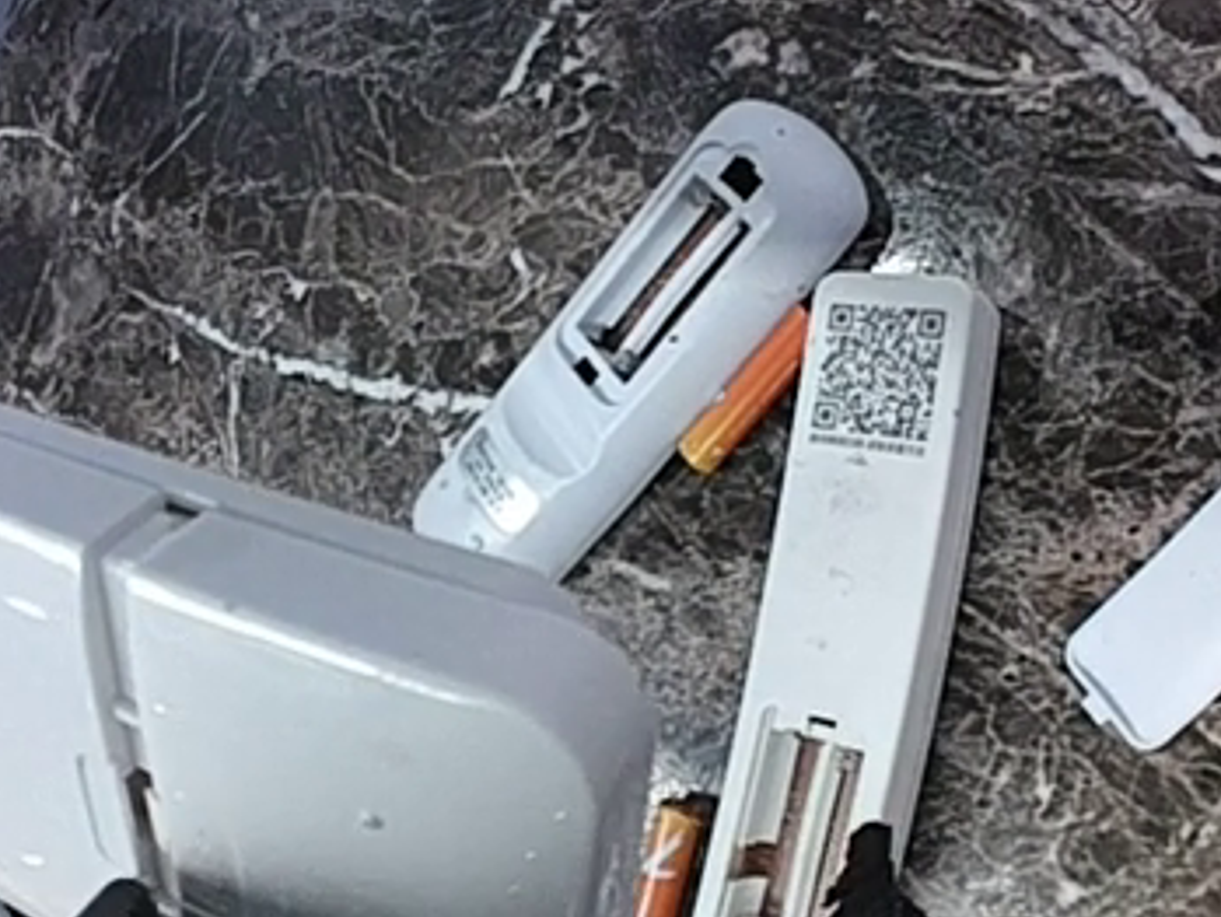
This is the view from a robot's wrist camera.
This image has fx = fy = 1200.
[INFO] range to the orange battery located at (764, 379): 0.255 m.
